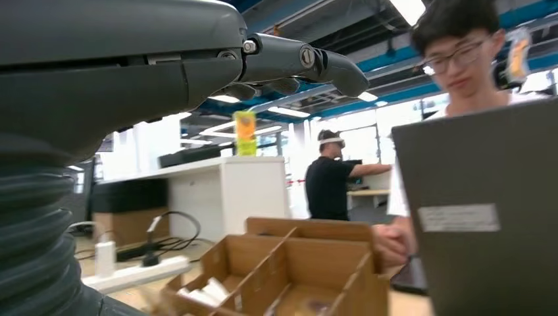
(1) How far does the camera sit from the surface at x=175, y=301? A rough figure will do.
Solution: Roughly 28 cm
